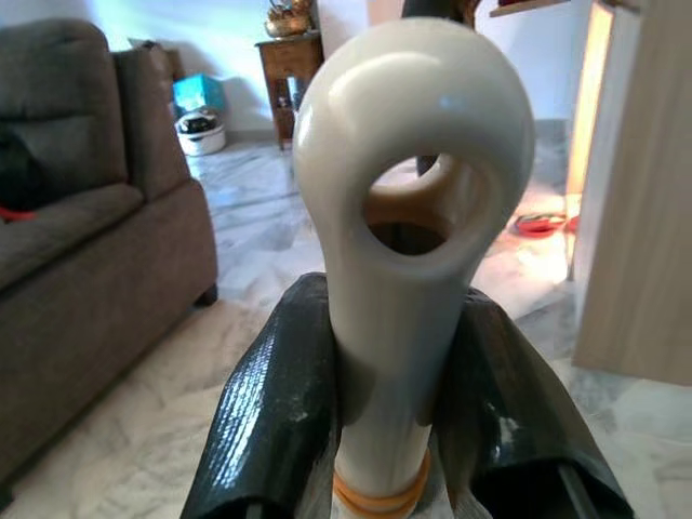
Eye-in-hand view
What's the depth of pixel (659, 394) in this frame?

About 0.998 m from the camera.

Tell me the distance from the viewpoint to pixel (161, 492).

Pixel (161, 492) sits about 0.963 m away.

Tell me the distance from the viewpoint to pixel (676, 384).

Looks like 1.010 m.

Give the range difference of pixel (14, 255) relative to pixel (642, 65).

Around 0.115 m deeper.

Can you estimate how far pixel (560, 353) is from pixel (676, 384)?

Roughly 0.251 m in a straight line.

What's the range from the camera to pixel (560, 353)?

Its depth is about 1.157 m.

